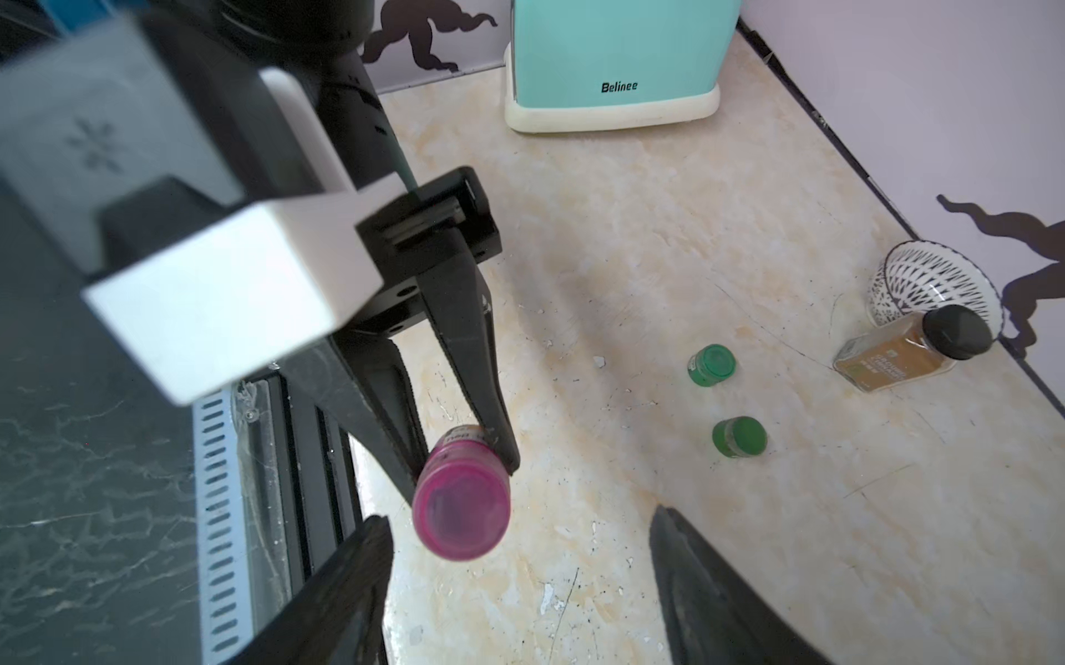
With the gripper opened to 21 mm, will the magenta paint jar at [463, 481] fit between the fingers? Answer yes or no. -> No.
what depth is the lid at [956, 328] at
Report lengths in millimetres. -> 308 mm.
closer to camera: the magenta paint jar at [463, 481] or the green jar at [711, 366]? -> The magenta paint jar.
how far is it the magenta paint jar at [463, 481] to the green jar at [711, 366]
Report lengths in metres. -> 0.313 m.
